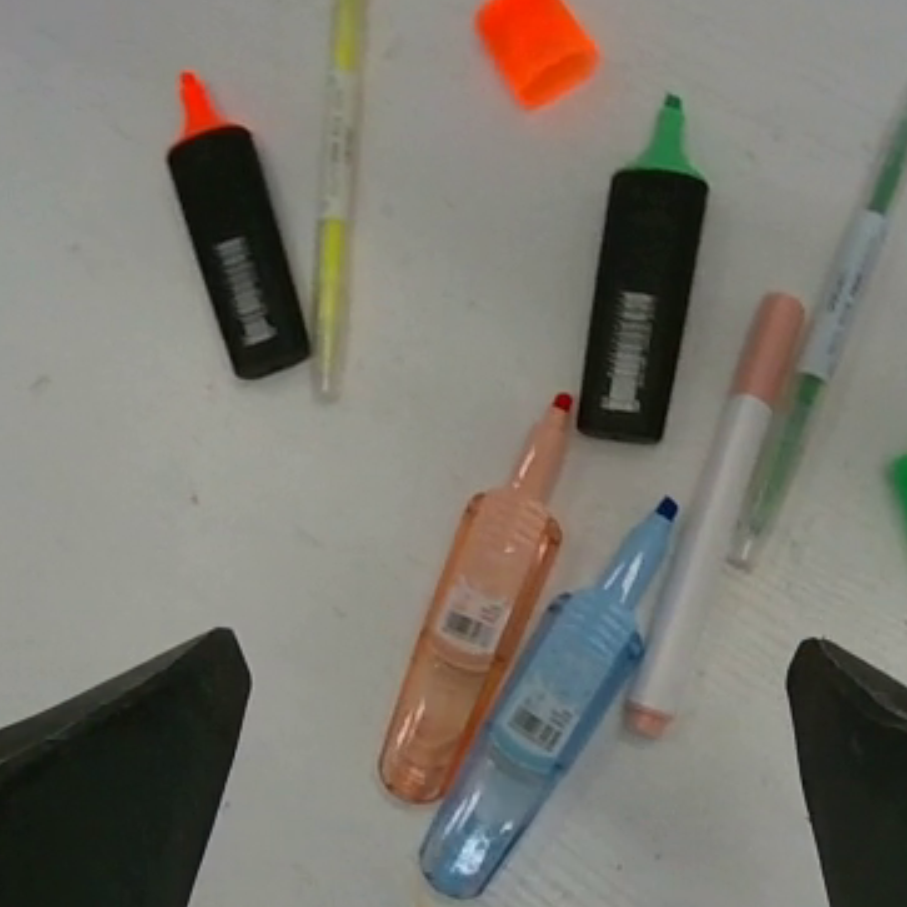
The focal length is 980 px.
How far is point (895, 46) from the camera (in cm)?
27.6
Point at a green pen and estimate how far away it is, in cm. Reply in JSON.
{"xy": [868, 228], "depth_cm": 26.2}
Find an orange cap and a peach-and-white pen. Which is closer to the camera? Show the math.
Orange cap: at (540, 51), depth ~ 28.0 cm
Peach-and-white pen: at (663, 678), depth ~ 25.5 cm
Depths: 25.5 < 28.0
Closer: peach-and-white pen
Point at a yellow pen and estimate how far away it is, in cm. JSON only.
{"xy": [341, 128], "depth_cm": 29.2}
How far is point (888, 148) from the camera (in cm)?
27.2
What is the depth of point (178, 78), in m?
0.311
